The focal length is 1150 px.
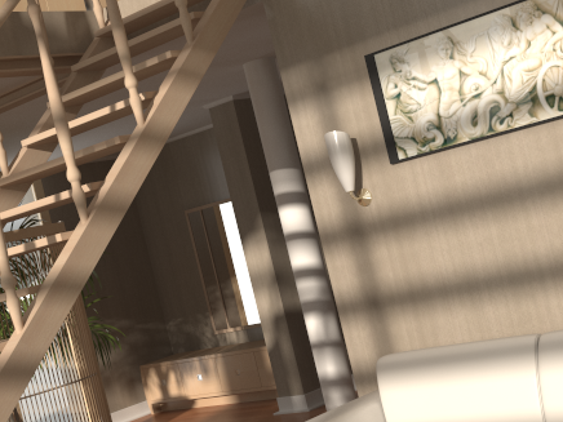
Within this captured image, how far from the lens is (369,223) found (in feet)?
17.0

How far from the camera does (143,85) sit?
6.99 m

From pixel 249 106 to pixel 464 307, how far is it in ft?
13.3

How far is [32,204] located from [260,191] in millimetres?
3993

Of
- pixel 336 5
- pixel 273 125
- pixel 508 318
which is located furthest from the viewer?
pixel 273 125

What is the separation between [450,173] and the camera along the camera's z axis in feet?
16.1

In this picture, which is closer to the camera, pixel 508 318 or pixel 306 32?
pixel 508 318

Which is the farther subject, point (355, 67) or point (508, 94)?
point (355, 67)

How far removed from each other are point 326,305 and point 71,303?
311cm

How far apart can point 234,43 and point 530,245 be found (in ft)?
7.54

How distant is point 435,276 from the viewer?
16.4 ft

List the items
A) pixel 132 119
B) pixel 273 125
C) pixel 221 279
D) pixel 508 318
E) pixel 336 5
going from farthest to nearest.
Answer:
1. pixel 221 279
2. pixel 132 119
3. pixel 273 125
4. pixel 336 5
5. pixel 508 318

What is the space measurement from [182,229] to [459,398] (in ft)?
20.6

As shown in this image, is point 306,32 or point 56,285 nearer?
point 56,285

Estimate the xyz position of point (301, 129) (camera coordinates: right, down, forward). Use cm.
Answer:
(9, -38, 535)

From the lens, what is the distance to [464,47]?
477 centimetres

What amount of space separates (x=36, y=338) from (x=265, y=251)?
4.59 m

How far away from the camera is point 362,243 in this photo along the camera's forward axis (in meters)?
5.22

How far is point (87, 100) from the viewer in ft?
18.1

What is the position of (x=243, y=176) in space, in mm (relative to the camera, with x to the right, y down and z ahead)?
(-286, -259, 8561)

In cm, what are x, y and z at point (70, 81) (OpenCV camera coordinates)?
(-104, -64, 563)

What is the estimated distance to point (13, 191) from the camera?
521 centimetres

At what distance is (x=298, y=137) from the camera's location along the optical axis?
5.36m
